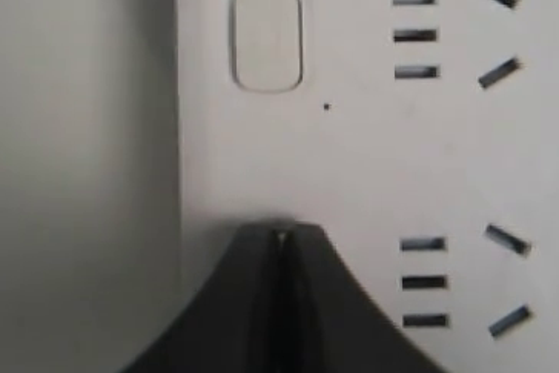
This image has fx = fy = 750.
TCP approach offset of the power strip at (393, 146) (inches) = 0.8
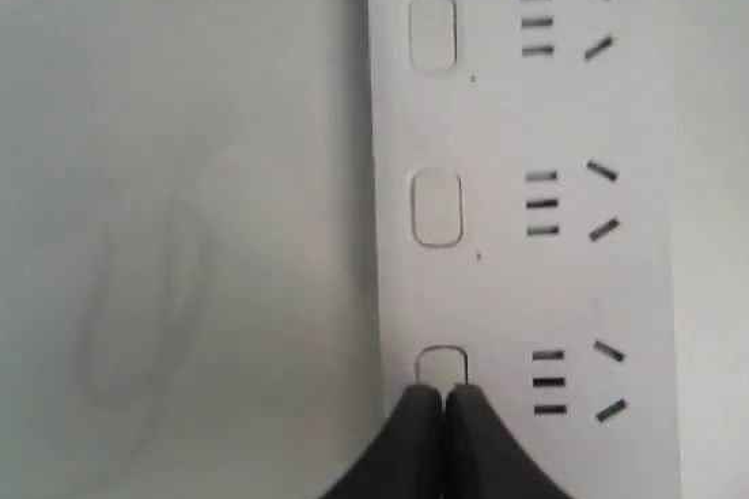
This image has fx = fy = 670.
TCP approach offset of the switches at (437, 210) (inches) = 2.0
